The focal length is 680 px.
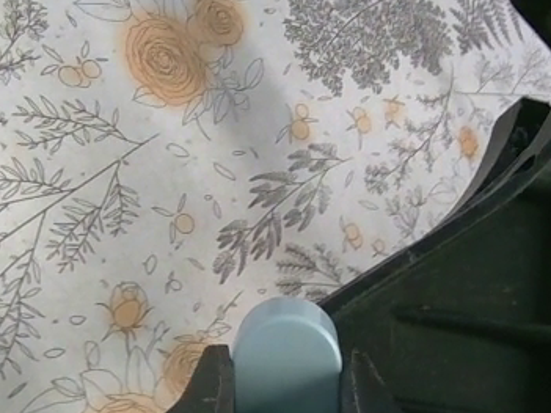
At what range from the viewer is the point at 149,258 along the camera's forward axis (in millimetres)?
289

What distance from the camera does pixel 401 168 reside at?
0.396m

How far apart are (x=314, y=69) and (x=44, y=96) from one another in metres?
0.151

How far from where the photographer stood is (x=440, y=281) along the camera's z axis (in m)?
0.157

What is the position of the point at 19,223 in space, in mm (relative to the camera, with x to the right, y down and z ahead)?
(-97, 7, 262)

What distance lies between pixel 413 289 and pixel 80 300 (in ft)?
0.512

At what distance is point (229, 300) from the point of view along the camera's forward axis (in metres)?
0.306

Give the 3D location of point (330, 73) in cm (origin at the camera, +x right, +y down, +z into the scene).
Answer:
(3.1, -7.3, 38.2)

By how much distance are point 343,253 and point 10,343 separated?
6.75 inches

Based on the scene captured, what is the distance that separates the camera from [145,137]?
30.3 cm

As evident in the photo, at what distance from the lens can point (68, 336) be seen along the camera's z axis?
260 mm

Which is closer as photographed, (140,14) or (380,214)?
(140,14)

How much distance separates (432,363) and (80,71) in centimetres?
20.6

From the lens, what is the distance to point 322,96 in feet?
1.226

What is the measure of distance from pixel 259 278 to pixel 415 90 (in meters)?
0.174

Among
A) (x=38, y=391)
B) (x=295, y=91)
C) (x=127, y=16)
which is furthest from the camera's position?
(x=295, y=91)

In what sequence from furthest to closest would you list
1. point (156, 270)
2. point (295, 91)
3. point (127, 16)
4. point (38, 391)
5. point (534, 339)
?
1. point (295, 91)
2. point (127, 16)
3. point (156, 270)
4. point (38, 391)
5. point (534, 339)

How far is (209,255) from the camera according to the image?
0.306m

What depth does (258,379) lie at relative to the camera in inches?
5.06

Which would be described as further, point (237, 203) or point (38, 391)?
point (237, 203)

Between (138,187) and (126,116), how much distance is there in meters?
0.031

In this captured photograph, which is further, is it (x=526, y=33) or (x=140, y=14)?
(x=526, y=33)

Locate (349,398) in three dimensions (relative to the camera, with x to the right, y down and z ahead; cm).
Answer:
(1.3, 3.3, 11.4)
